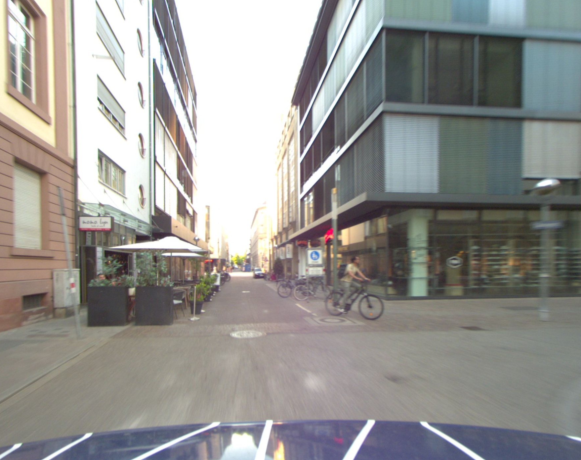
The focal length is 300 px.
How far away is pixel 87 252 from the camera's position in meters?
12.1

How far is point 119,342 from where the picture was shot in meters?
5.93

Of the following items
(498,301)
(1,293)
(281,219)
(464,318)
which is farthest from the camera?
(281,219)

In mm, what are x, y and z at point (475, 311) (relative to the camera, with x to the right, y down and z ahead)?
(6296, 2831, 10535)

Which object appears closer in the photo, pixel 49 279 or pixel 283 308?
pixel 49 279

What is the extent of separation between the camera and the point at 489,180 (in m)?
13.2

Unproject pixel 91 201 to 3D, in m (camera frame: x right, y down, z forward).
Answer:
(-7.34, -1.01, 10.78)

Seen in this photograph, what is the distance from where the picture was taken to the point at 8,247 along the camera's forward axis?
257 inches

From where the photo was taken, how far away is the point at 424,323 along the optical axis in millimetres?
8411

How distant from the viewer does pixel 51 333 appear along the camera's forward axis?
21.9 feet

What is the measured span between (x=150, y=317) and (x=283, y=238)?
33.5m

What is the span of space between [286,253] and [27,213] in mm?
28846

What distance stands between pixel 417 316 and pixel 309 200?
17202 mm

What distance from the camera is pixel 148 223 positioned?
58.0 ft

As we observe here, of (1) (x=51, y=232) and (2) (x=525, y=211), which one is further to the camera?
(2) (x=525, y=211)

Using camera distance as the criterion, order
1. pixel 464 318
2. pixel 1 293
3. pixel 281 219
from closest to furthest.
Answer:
pixel 1 293, pixel 464 318, pixel 281 219

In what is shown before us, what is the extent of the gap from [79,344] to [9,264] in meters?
2.85

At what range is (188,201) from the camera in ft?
101

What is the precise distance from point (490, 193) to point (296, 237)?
14.4 metres

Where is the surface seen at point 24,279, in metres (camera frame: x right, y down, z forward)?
(-6.66, 1.21, 6.97)

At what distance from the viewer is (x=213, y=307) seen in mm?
11852

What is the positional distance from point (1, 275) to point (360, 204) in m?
11.0

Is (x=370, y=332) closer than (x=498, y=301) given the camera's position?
Yes
